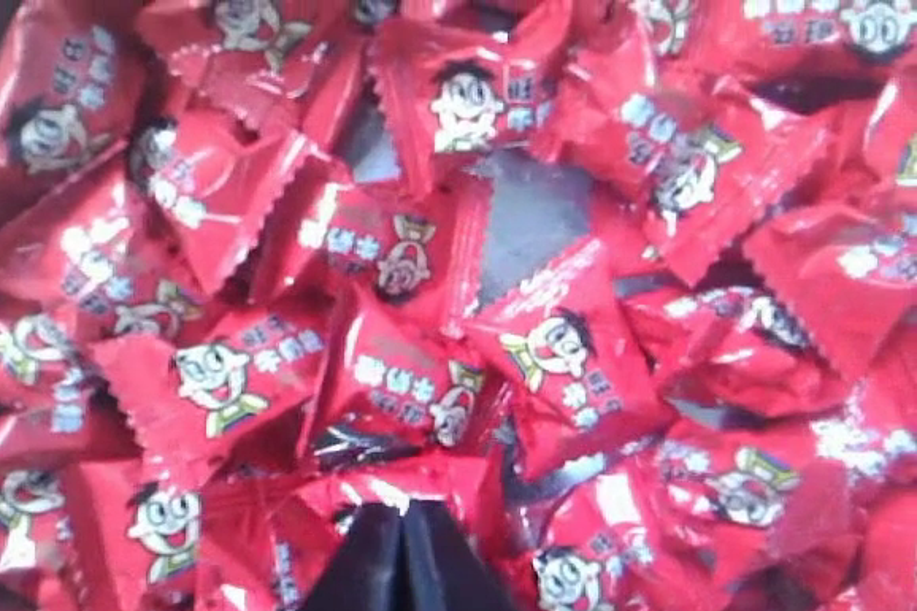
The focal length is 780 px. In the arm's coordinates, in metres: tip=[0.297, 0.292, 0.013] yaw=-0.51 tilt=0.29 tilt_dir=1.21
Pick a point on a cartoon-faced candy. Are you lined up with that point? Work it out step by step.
Cartoon-faced candy: pixel (467, 107)
Where the gripper would land: (404, 542)
Error right in the image ≈ 0.008 m
Error up in the image ≈ 0.071 m
Image right, in the arm's axes = (cos(yaw), sin(yaw)) = (cos(-0.51), sin(-0.51)) = (0.873, -0.488)
Image up, in the arm's axes = (-sin(yaw), cos(yaw)) = (0.488, 0.873)
Move = error right * image right + error up * image up = 0.008 * (0.873, -0.488) + 0.071 * (0.488, 0.873) = (0.042, 0.058) m
Target = tip + move = (0.297, 0.292) + (0.042, 0.058) = (0.339, 0.350) m
Length of the move = sqrt(0.042^2 + 0.058^2) = 0.072 m
Lined up (within 0.02 m)? 0.072 >= 0.02, so no
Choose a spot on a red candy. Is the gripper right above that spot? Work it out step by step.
Red candy: pixel (57, 103)
Where the gripper would land: (404, 542)
Error right in the image ≈ -0.054 m
Error up in the image ≈ 0.068 m
Image right, in the arm's axes = (cos(yaw), sin(yaw)) = (cos(-0.51), sin(-0.51)) = (0.873, -0.488)
Image up, in the arm's axes = (-sin(yaw), cos(yaw)) = (0.488, 0.873)
Move = error right * image right + error up * image up = -0.054 * (0.873, -0.488) + 0.068 * (0.488, 0.873) = (-0.014, 0.086) m
Target = tip + move = (0.297, 0.292) + (-0.014, 0.086) = (0.283, 0.378) m
Length of the move = sqrt((-0.014)^2 + 0.086^2) = 0.087 m
Lined up (within 0.02 m)? 0.087 >= 0.02, so no
